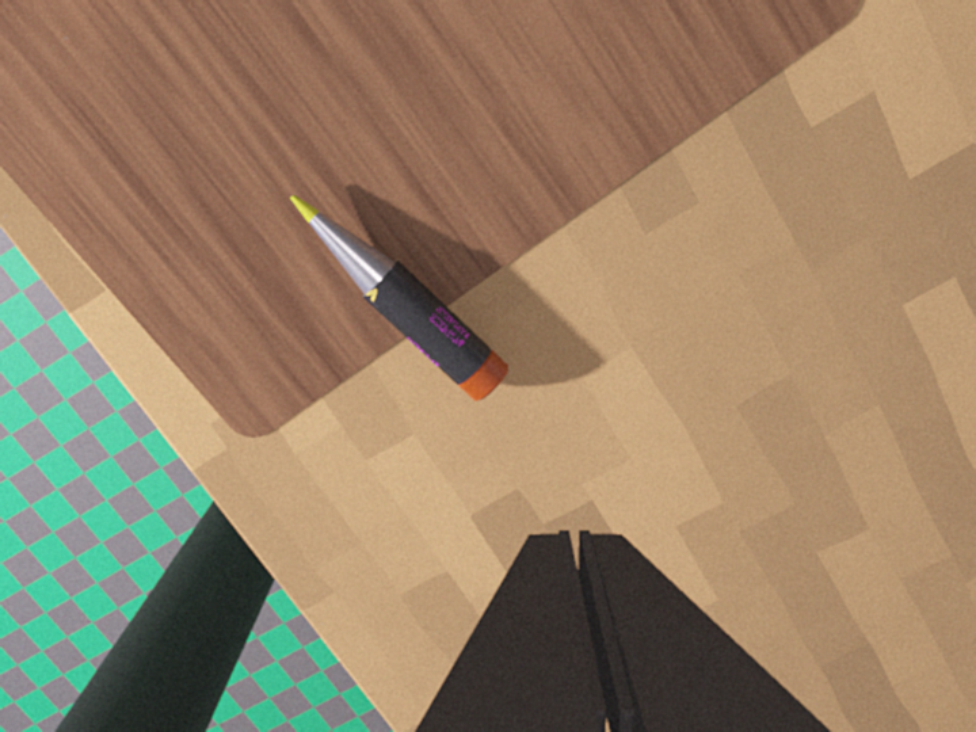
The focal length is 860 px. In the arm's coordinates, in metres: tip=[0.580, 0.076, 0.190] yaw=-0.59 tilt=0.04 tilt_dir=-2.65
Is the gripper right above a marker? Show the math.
Marker: at (412, 309)
Going straight down, the gripper lands at: (522, 228)
Gap right in the picture ≈ -0.040 m
Gap up in the picture ≈ -0.027 m
Picture right, in the arm's axes = (cos(yaw), sin(yaw)) = (cos(-0.59), sin(-0.59)) = (0.831, -0.556)
Picture up, in the arm's axes = (-sin(yaw), cos(yaw)) = (0.556, 0.831)
Move = gap right × picture right + gap up × picture up = -0.040 × (0.831, -0.556) + (-0.027) × (0.556, 0.831) = (-0.048, 0.000) m
Goal = tip + move = (0.580, 0.076) + (-0.048, 0.000) = (0.532, 0.076) m
Length of the move = √((-0.048)² + 0.000²) = 0.048 m
Lined up (within 0.02 m)? 0.048 ≥ 0.02, so no
